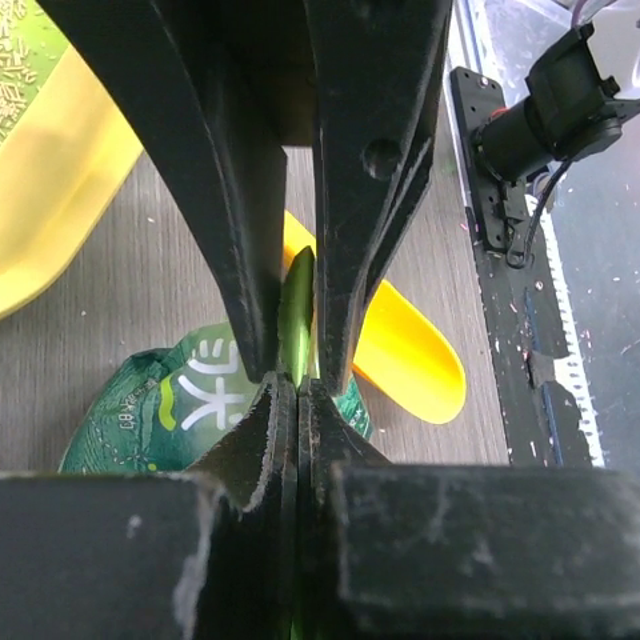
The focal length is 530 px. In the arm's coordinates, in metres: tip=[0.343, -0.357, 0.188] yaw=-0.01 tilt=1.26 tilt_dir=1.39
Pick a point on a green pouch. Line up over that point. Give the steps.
Green pouch: pixel (174, 400)
Going straight down, the gripper lands at: (154, 445)
Error right in the image ~ -0.023 m (measured in the arm's xy plane; from this camera angle, the point appears right of the landing spot)
Error up in the image ~ 0.002 m
Image right, in the arm's axes = (cos(yaw), sin(yaw)) = (cos(-0.01), sin(-0.01)) = (1.000, -0.010)
Image up, in the arm's axes = (-sin(yaw), cos(yaw)) = (0.010, 1.000)
Move = error right * image right + error up * image up = -0.023 * (1.000, -0.010) + 0.002 * (0.010, 1.000) = (-0.023, 0.002) m
Goal = tip + move = (0.343, -0.357) + (-0.023, 0.002) = (0.320, -0.355) m
Distance to move = sqrt((-0.023)**2 + 0.002**2) = 0.023 m
Lined up already (within 0.02 m)? 0.023 >= 0.02, so no
